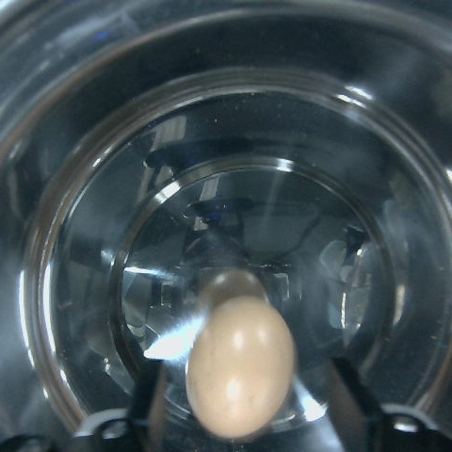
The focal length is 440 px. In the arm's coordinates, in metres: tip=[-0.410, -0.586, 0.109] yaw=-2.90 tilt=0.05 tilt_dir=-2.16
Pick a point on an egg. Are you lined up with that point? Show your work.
Egg: at (242, 355)
Going straight down, the gripper lands at: (244, 383)
Gap right in the image ≈ -0.002 m
Gap up in the image ≈ 0.014 m
Image right, in the arm's axes = (cos(yaw), sin(yaw)) = (cos(-2.90), sin(-2.90)) = (-0.971, -0.239)
Image up, in the arm's axes = (-sin(yaw), cos(yaw)) = (0.239, -0.971)
Move = gap right * image right + gap up * image up = -0.002 * (-0.971, -0.239) + 0.014 * (0.239, -0.971) = (0.005, -0.013) m
Goal = tip + move = (-0.410, -0.586) + (0.005, -0.013) = (-0.405, -0.599) m
Length of the move = sqrt(0.005^2 + (-0.013)^2) = 0.014 m
Lined up (within 0.02 m)? 0.014 < 0.02, so yes
